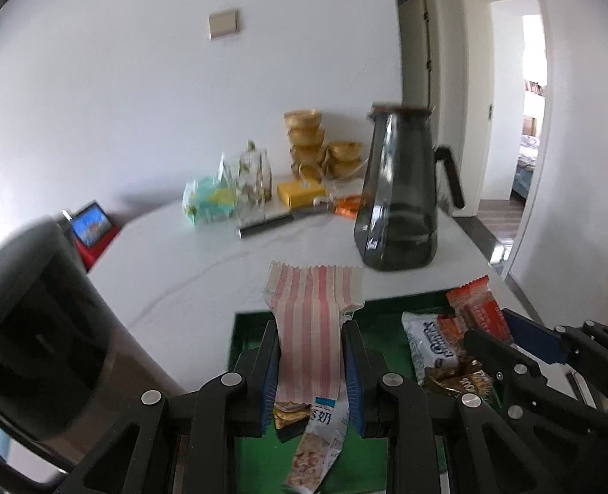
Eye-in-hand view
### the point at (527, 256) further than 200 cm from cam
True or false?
False.

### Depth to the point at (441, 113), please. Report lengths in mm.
The point at (441, 113) sits 1656 mm from the camera.

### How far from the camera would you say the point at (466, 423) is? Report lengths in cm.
From where the picture was taken, the point at (466, 423) is about 5.0 cm away.

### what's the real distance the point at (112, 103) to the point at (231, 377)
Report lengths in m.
Going straight from the point at (112, 103) to the point at (231, 377) covers 0.909 m.

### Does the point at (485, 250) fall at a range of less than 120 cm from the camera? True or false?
False.

